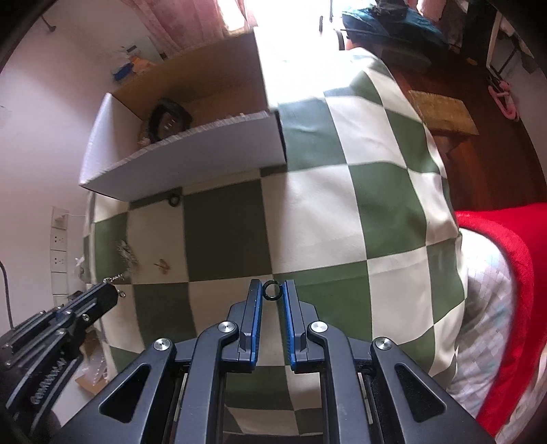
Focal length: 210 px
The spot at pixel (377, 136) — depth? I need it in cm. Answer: 16.7 centimetres
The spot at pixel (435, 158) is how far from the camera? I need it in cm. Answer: 19.8 centimetres
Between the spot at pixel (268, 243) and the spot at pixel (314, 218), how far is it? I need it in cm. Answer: 4.1 centimetres
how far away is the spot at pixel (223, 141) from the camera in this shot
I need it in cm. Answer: 12.3 centimetres
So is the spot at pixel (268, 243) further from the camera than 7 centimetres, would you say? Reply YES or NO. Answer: YES
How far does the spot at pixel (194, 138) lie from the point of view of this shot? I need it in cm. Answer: 11.4 centimetres
